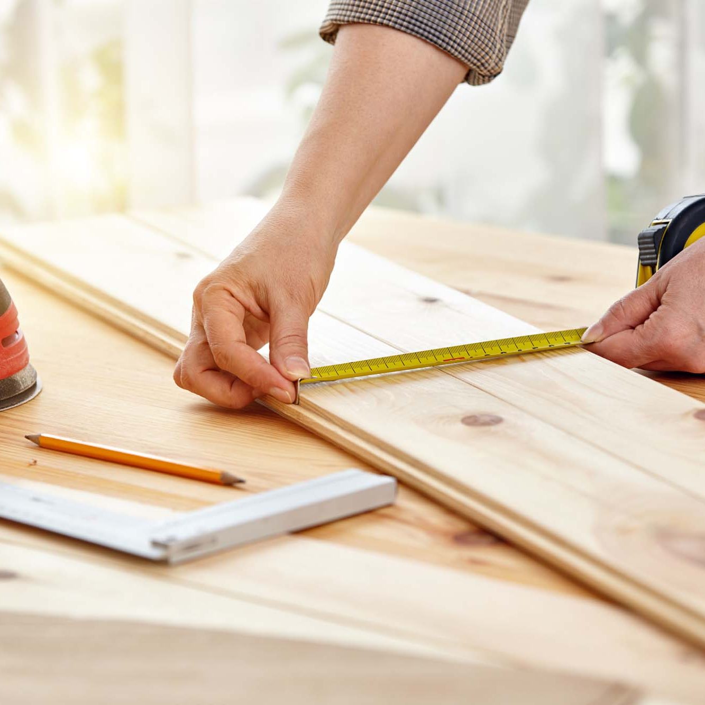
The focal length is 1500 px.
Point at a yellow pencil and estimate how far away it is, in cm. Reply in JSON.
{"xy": [133, 459], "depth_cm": 95.9}
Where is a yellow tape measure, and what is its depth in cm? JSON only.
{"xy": [448, 355], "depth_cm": 111.4}
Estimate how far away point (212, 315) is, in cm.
106.6
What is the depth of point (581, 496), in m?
0.886
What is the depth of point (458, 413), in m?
1.007
